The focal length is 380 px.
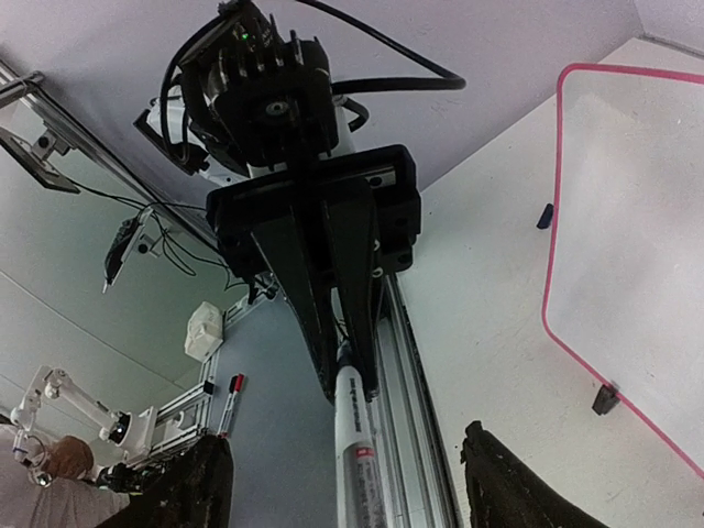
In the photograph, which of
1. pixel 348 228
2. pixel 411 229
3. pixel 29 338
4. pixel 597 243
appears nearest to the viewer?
pixel 348 228

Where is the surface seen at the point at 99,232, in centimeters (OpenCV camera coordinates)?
(-79.7, -10.4, 106.1)

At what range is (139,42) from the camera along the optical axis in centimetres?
52.7

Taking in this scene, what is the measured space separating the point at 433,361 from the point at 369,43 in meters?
0.526

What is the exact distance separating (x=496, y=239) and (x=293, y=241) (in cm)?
45.5

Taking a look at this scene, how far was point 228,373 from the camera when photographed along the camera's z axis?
0.812m

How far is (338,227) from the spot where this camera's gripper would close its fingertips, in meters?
0.091

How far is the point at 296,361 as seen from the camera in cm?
67.8

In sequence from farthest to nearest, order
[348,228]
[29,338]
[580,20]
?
[29,338] → [580,20] → [348,228]

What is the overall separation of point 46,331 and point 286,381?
4.527ft

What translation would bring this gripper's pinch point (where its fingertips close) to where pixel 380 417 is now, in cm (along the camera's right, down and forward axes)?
(4.6, 15.2, 38.0)

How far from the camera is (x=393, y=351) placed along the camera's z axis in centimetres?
53.3

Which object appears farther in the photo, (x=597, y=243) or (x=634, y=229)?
(x=597, y=243)

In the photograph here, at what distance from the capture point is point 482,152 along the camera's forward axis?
68.0 centimetres

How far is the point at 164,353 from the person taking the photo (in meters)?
1.296

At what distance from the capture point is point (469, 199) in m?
0.630

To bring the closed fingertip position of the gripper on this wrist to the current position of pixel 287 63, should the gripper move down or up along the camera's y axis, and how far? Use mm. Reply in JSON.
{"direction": "up", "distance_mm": 106}

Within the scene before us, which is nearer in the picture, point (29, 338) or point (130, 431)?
point (130, 431)

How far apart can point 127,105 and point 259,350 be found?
1.874 feet

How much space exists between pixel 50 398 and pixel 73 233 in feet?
1.928

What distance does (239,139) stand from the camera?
12.2cm

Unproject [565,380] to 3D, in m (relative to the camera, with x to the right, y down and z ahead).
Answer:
(0.237, 0.123, 0.344)

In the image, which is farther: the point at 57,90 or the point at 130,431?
the point at 130,431

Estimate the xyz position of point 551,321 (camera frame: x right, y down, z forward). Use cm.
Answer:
(22.1, 6.1, 35.9)

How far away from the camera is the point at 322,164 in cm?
17.5

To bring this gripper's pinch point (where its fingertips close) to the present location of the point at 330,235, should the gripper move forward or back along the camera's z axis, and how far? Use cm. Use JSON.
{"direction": "forward", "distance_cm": 6.3}

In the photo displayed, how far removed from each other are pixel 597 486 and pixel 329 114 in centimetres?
37.6
